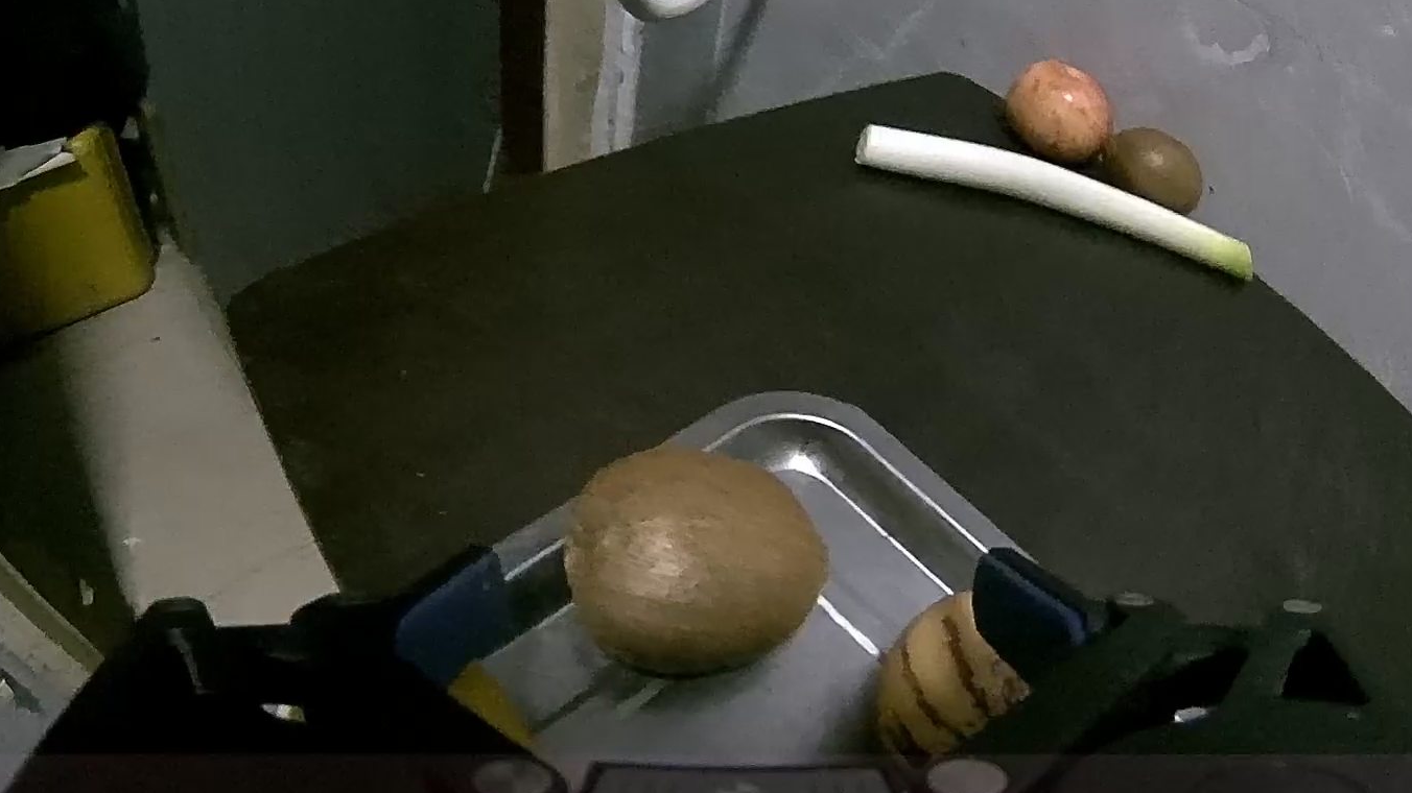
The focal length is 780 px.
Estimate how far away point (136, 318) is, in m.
1.122
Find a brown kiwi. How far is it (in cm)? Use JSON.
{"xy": [697, 563], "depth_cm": 17.2}
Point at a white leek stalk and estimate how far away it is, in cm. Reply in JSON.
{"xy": [1046, 193], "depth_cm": 37.8}
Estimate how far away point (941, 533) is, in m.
0.227
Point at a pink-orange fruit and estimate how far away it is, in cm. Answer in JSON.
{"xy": [1059, 110], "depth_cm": 41.0}
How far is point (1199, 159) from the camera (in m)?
0.409
